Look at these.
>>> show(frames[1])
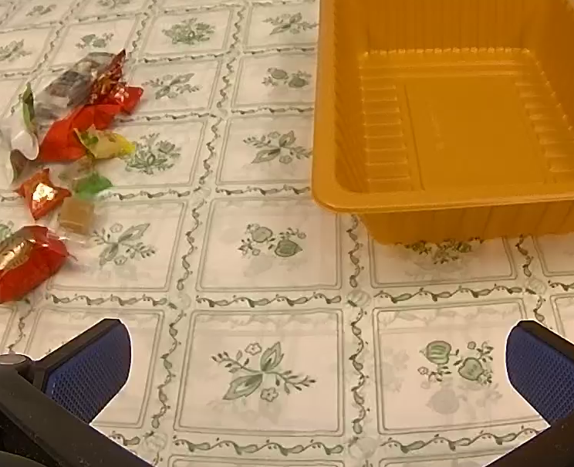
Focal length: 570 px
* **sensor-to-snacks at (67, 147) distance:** 16.2 inches
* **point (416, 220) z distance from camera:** 12.3 inches
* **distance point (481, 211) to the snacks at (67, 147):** 11.7 inches
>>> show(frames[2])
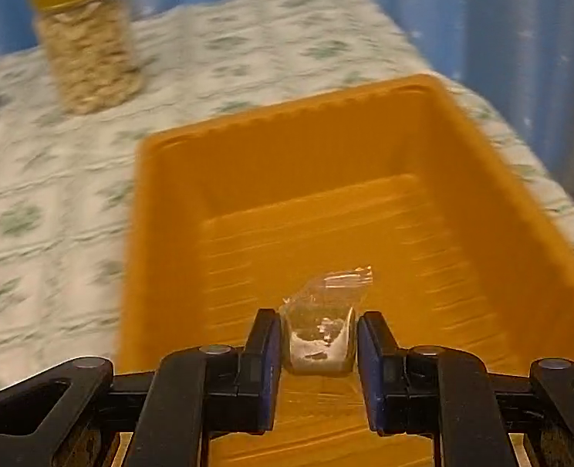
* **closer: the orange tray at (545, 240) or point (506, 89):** The orange tray at (545, 240)
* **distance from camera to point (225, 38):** 26.1 inches
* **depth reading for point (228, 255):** 15.1 inches
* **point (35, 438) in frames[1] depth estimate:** 2.7 inches
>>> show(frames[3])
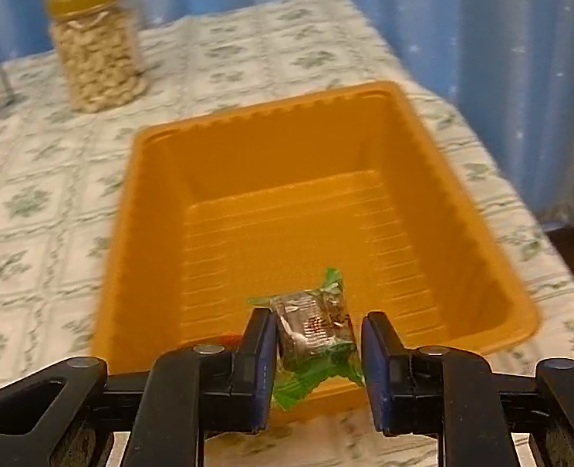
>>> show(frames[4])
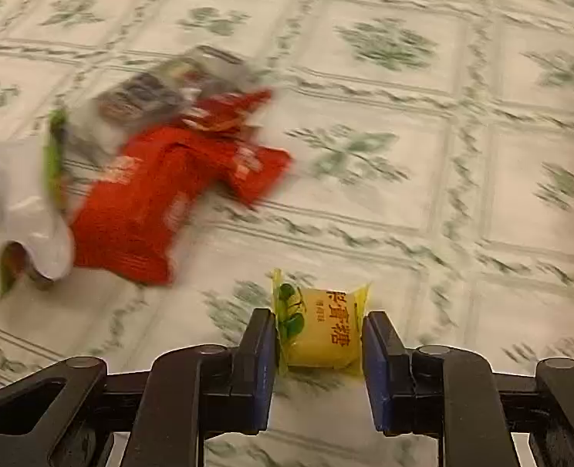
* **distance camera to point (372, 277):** 7.8 inches
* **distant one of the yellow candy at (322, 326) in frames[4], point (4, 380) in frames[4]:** Point (4, 380) in frames[4]
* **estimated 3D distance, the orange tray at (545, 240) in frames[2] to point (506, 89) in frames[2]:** 32.4 inches
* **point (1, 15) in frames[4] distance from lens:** 13.8 inches
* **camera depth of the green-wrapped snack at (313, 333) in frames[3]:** 5.3 inches
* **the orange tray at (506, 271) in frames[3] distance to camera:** 10.6 inches
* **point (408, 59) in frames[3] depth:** 40.8 inches
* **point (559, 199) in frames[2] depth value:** 14.5 inches
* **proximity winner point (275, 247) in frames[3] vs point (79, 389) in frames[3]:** Point (79, 389) in frames[3]
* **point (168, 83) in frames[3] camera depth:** 25.8 inches
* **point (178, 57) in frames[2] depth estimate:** 25.1 inches
